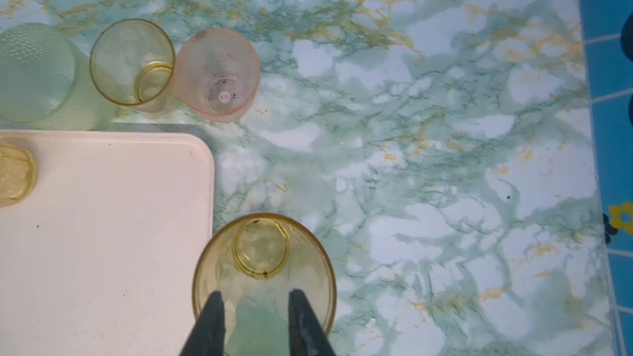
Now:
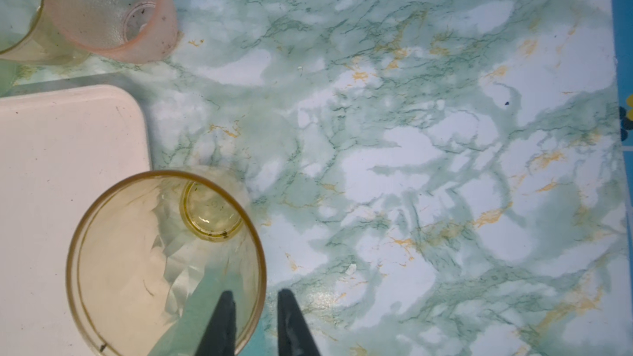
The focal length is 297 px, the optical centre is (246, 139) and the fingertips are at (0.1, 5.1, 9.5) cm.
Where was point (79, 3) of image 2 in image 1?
[188, 74]
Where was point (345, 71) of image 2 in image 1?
[378, 151]
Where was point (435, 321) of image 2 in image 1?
out of view
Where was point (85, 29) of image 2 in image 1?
[187, 92]
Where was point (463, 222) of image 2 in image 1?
[470, 294]
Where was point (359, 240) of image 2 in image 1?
[380, 297]
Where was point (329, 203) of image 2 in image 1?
[356, 260]
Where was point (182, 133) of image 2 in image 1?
[240, 181]
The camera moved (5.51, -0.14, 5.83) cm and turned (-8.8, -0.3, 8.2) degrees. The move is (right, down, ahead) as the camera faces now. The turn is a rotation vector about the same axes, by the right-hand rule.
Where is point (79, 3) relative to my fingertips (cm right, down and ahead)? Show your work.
Match in image 1: (188, 74)
Lens distortion: small
Corrected for the turn = (188, 74) rotated by (8.8, 0.3, -8.2) degrees = (175, 34)
Disparity in x = 175 − 79 = 96 px
Pixels from centre = 175 − 246 = -71 px
Depth = (focal length × move right − pixels from centre × move ahead) ÷ disparity = (297 × 5.51 − (-71) × 5.83) ÷ 96 = (1636.47 − (-413.93)) ÷ 96 = 2050.4 ÷ 96 = 21.4 cm
Right of the camera ≈ -12.1 cm
Down from the camera ≈ -9.2 cm
From the fingertips = (right, down, depth) − fingertips = (-12.1, -9.2, 21.4) − (0.1, 5.1, 9.5) = (-12.2, -14.3, 11.9) cm
Between the fingers? no
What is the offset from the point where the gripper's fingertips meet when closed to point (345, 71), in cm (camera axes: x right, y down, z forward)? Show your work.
Match in image 1: (378, 151)
Lens distortion: small
Corrected for the turn = (378, 151) rotated by (8.8, 0.3, -8.2) degrees = (378, 86)
Disparity in x = 378 − 345 = 33 px
Pixels from centre = 378 − 246 = 132 px
Depth = (focal length × move right − pixels from centre × move ahead) ÷ disparity = (297 × 5.51 − 132 × 5.83) ÷ 33 = (1636.47 − 769.56) ÷ 33 = 866.91 ÷ 33 = 26.3 cm
Right of the camera ≈ 8.7 cm
Down from the camera ≈ -5.6 cm
From the fingertips = (right, down, depth) − fingertips = (8.7, -5.6, 26.3) − (0.1, 5.1, 9.5) = (8.6, -10.7, 16.8) cm
Between the fingers? no
